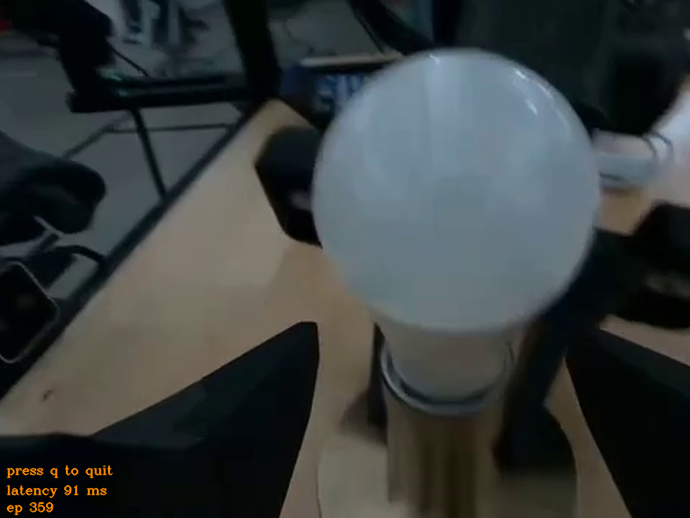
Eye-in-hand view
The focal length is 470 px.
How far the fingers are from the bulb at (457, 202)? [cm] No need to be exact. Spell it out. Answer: Four centimetres.
